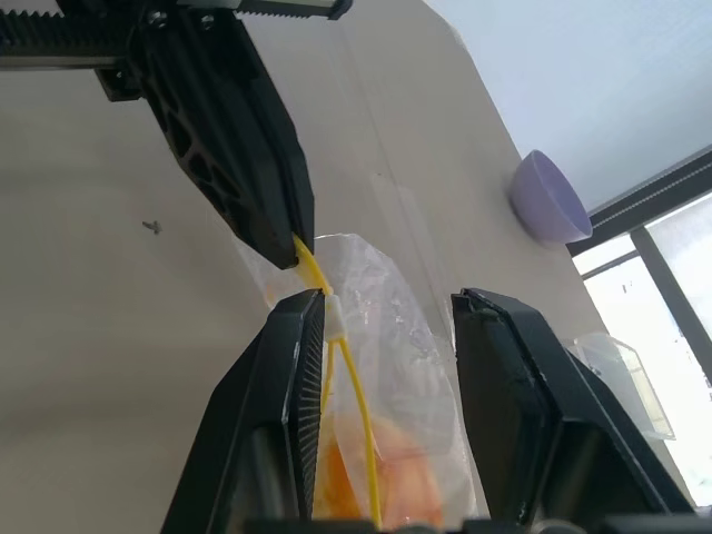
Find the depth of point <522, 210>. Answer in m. 0.542 meters
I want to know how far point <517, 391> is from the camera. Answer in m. 0.064 meters
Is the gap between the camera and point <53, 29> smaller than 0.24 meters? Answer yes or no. yes
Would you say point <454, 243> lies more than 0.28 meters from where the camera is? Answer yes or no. yes
